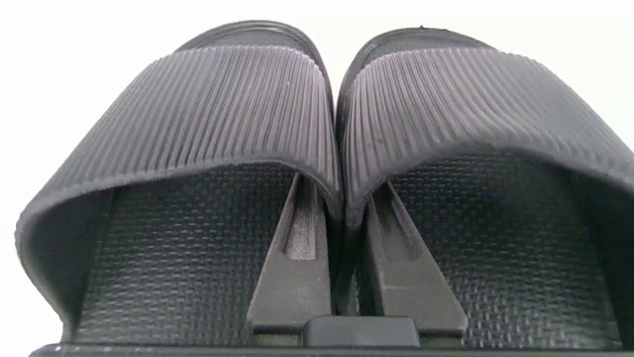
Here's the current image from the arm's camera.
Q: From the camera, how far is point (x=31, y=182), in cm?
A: about 20.5 cm
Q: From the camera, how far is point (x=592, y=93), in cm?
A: about 19.1 cm
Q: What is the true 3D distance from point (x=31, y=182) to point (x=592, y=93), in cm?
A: about 35.1 cm
